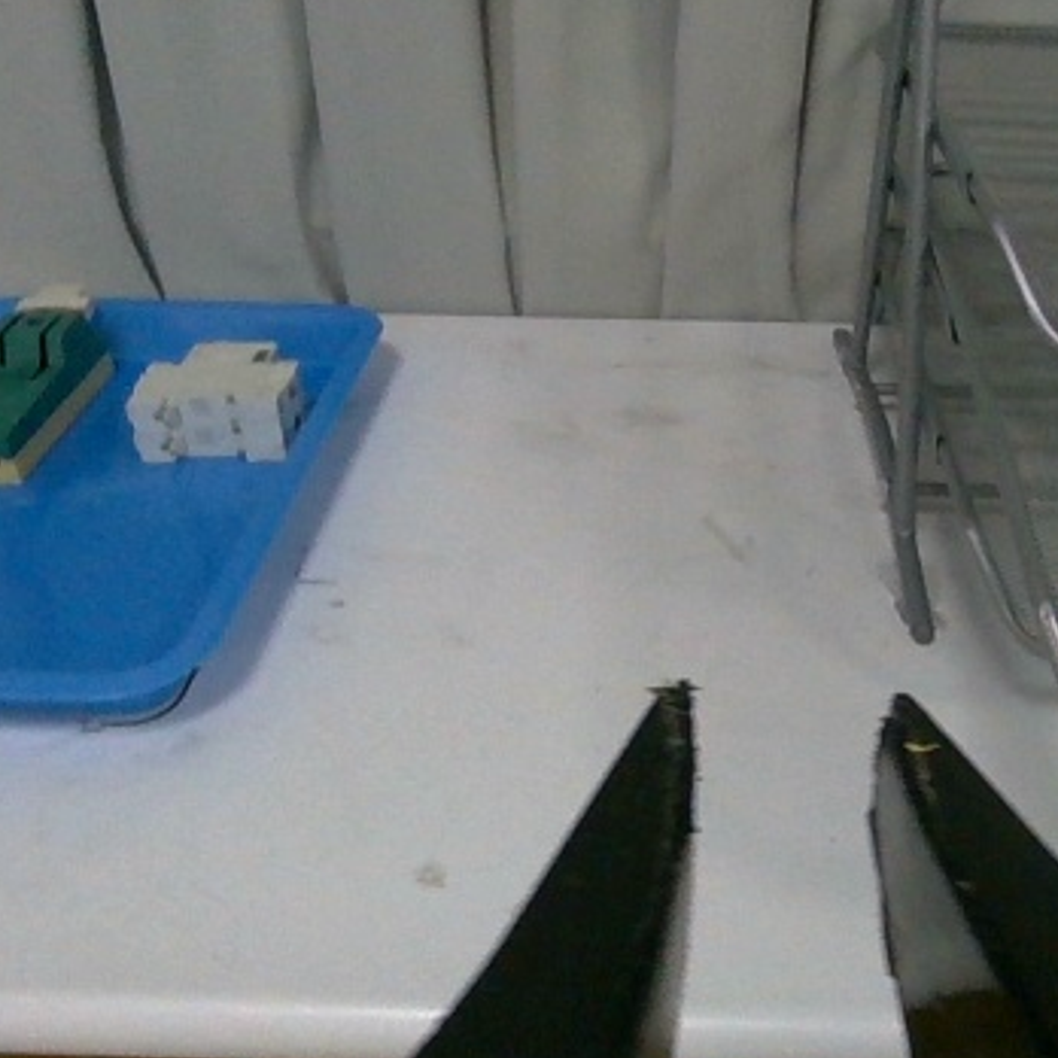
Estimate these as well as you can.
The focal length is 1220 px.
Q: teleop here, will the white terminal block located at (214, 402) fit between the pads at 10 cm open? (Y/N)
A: Y
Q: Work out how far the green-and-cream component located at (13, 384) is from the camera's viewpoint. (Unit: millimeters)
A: 617 mm
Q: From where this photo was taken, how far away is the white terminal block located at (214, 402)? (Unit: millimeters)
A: 592 mm
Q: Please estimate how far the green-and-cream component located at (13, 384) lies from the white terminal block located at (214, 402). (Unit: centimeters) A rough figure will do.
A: 12 cm
